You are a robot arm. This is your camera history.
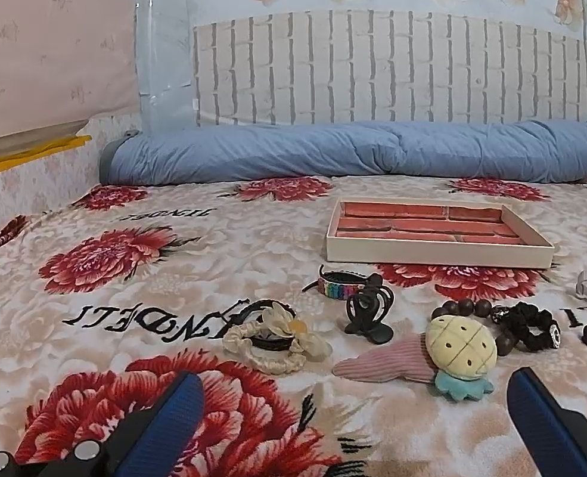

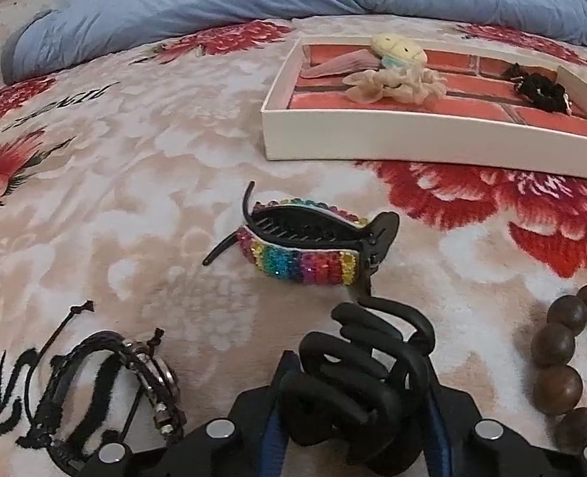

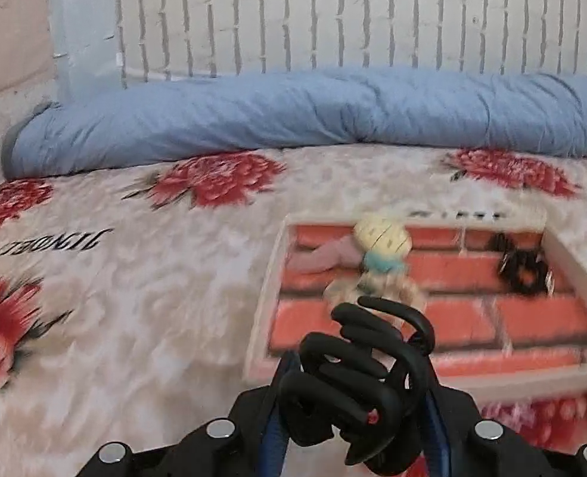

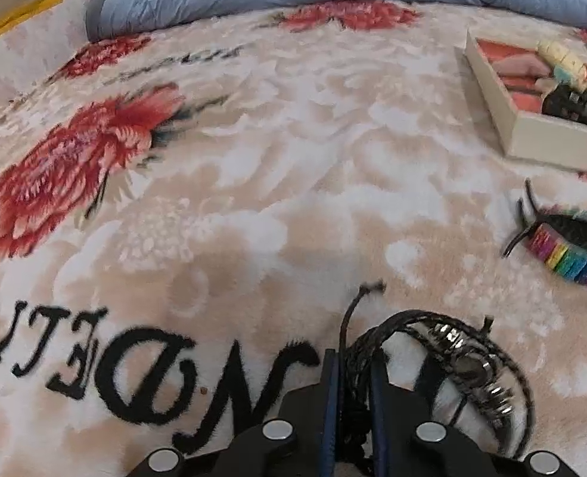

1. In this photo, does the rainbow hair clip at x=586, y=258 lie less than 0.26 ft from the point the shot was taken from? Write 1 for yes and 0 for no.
0
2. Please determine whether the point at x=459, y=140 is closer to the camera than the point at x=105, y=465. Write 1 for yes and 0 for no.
0
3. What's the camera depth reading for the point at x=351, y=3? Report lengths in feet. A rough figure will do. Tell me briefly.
Maybe 2 ft.
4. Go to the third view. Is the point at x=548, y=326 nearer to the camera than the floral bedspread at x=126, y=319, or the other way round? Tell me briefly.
The point at x=548, y=326 is closer.
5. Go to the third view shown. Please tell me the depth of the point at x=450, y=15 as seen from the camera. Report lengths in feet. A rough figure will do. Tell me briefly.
It's about 3 ft away.
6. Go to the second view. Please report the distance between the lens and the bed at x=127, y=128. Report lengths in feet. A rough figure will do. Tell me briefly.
It's 1 ft away.
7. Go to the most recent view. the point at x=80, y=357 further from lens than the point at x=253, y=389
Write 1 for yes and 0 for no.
1
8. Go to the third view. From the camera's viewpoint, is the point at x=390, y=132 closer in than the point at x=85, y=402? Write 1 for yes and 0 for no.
0
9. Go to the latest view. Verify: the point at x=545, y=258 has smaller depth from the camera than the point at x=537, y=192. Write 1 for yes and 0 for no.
1
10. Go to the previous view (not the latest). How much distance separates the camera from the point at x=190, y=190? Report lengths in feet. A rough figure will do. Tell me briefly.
Maybe 2 ft.
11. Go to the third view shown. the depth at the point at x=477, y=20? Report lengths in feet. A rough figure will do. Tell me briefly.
I'd estimate 3 ft.
